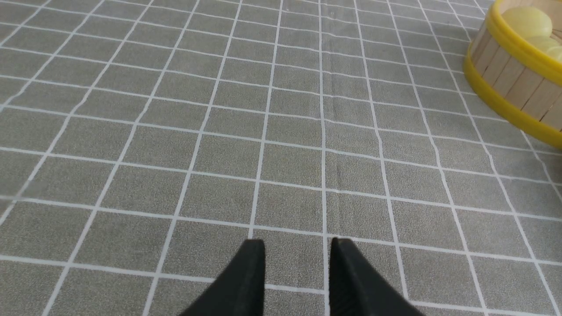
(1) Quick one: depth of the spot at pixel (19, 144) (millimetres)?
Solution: About 276 millimetres
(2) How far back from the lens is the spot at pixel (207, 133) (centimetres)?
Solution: About 31.2 centimetres
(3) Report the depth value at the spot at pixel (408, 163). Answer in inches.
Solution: About 12.7 inches
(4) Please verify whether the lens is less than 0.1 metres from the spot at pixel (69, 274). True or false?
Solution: False
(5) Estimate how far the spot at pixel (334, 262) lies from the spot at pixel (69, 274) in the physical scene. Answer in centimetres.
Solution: About 17.2 centimetres
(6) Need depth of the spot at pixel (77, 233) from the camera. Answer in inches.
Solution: About 9.2 inches
